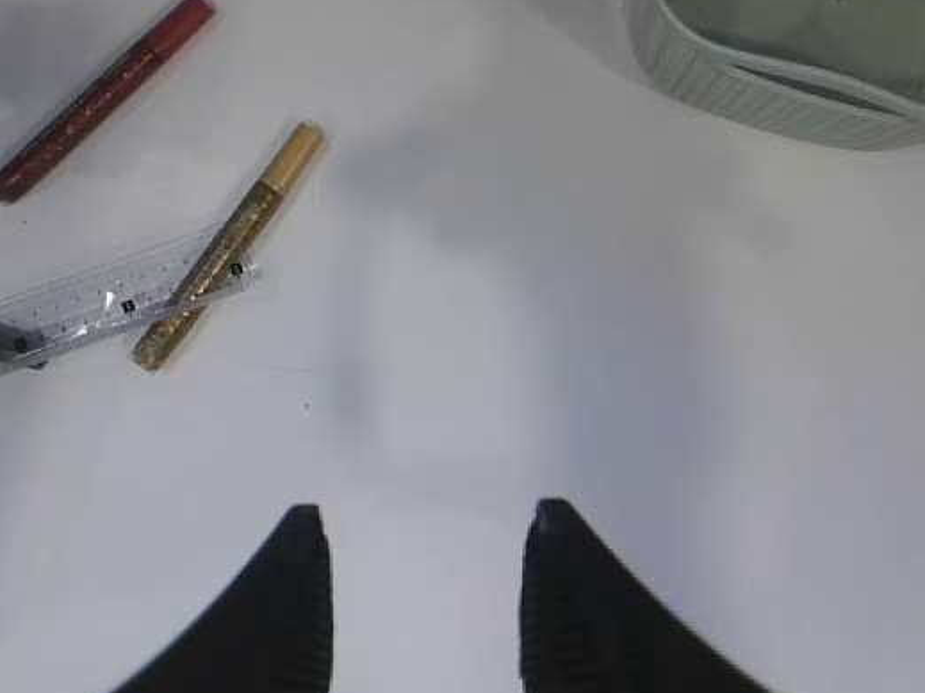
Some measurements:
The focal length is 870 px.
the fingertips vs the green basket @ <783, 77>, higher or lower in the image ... lower
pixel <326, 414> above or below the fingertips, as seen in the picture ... above
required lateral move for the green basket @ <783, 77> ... right
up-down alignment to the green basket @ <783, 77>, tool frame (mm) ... 31 up
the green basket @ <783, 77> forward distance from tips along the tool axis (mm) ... 215
